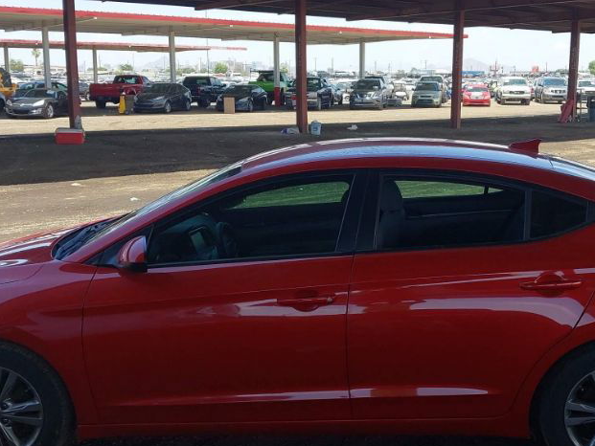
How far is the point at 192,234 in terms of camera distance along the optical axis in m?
3.80

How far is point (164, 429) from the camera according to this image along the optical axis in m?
3.71

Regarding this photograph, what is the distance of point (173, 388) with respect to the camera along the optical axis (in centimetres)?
363

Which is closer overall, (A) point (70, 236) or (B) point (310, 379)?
(B) point (310, 379)

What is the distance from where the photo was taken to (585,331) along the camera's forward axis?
10.9 feet

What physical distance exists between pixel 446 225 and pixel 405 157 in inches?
16.0

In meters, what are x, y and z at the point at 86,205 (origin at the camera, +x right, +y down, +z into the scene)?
(-3.21, -0.28, 11.74)

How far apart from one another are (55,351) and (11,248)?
937 mm

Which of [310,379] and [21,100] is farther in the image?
[21,100]

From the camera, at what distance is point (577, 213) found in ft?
11.4

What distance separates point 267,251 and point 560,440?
1662 millimetres

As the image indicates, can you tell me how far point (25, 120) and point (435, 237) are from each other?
3194 centimetres

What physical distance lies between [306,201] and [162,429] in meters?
1.37

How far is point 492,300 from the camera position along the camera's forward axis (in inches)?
132

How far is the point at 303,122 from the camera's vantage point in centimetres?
2466

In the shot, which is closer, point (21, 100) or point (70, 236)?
point (70, 236)

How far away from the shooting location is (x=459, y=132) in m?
25.7

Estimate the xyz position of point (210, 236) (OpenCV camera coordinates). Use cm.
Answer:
(-44, 7, 389)

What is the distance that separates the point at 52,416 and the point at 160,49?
213ft

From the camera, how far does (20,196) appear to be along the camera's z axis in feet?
42.0

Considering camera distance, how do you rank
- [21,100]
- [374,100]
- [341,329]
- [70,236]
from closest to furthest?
[341,329]
[70,236]
[21,100]
[374,100]

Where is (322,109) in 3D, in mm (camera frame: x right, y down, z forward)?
(1433, -6439, 42299)

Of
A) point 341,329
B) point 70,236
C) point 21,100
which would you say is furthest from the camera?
point 21,100
